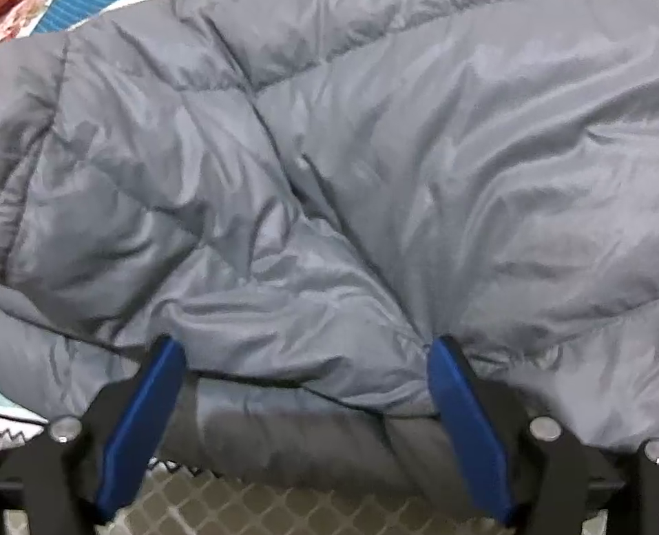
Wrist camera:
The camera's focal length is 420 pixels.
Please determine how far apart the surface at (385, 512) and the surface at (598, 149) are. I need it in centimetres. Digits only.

12.8

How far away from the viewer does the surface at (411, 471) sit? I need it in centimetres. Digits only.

11.2

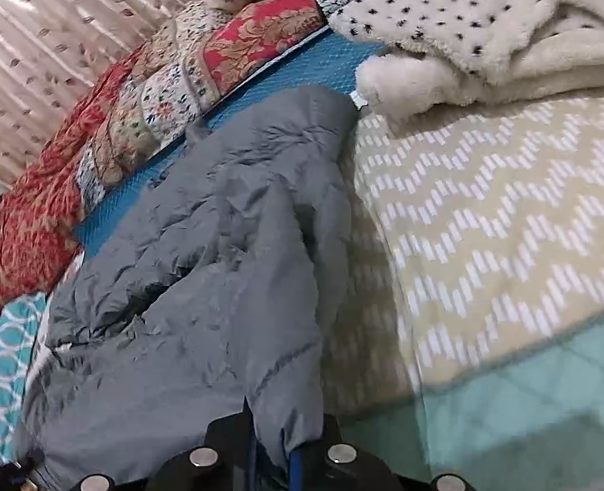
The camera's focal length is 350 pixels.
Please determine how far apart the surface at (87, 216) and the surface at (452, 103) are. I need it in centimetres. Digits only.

82.5

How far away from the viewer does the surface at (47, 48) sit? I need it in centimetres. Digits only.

89.3

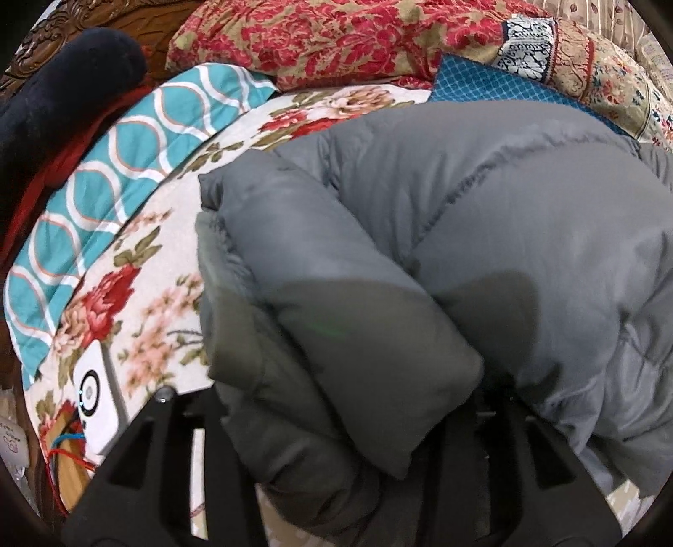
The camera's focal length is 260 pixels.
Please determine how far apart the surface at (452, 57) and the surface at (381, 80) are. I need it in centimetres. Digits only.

12.0

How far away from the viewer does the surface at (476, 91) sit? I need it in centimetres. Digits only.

25.6

